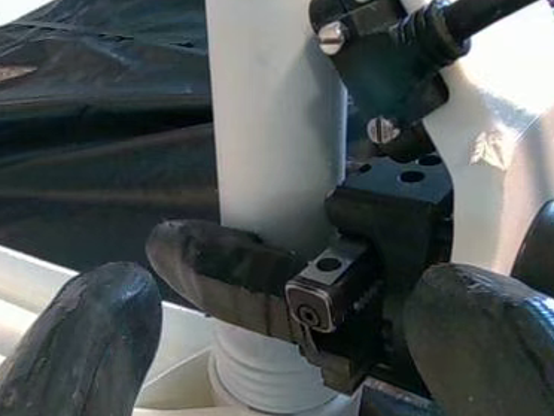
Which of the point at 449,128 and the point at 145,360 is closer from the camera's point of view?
the point at 145,360

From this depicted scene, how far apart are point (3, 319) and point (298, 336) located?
15.6cm

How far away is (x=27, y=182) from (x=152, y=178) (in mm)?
78

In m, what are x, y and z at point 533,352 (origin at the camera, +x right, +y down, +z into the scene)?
(0.029, 0.017, 0.071)

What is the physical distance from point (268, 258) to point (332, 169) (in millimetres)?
30

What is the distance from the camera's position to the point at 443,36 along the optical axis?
110 millimetres

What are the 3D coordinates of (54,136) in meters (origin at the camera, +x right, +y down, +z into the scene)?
(-0.144, -0.046, 0.385)

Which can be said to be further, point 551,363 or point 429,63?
point 429,63

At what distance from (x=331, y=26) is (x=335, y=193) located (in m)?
0.04

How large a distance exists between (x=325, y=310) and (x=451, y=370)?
0.05 metres

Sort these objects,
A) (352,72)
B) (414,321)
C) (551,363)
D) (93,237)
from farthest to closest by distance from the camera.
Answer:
(93,237) > (352,72) > (414,321) > (551,363)

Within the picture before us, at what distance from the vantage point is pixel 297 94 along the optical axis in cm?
15.0

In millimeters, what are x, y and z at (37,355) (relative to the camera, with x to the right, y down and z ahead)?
(-27, 17, 67)

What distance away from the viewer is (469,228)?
129 millimetres

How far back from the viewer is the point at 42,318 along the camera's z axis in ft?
0.25

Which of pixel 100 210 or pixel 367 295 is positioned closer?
pixel 367 295

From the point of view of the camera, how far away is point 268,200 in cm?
16.6

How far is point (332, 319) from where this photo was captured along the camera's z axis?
5.43 inches

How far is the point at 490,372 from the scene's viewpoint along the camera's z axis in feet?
0.25

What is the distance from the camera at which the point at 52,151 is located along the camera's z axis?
37.4 centimetres

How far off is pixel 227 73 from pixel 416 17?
56 millimetres

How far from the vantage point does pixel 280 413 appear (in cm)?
19.3

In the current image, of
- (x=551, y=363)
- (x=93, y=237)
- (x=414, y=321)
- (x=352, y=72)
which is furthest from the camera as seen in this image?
(x=93, y=237)
